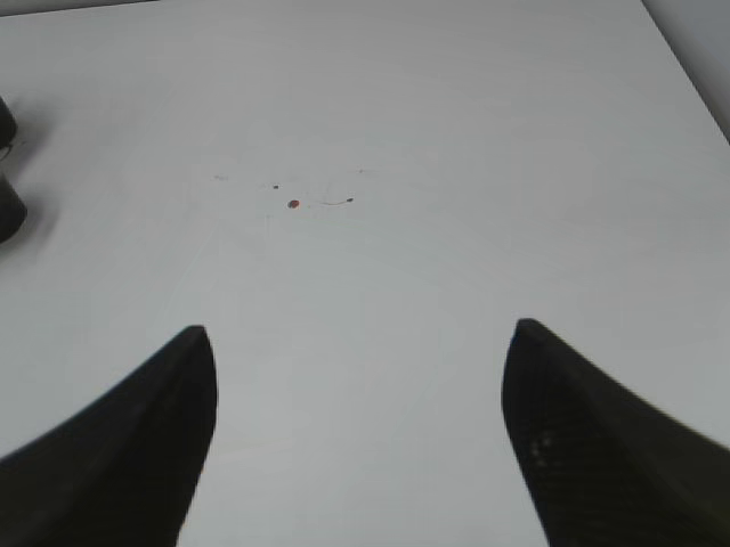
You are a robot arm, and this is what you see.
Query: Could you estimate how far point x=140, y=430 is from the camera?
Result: about 82 millimetres
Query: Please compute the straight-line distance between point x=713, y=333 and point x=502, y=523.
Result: about 180 millimetres
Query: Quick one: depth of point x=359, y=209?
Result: about 432 millimetres
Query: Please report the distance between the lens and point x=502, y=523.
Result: about 297 millimetres
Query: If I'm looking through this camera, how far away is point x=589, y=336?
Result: about 355 millimetres
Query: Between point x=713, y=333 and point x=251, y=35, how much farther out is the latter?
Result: about 235 millimetres
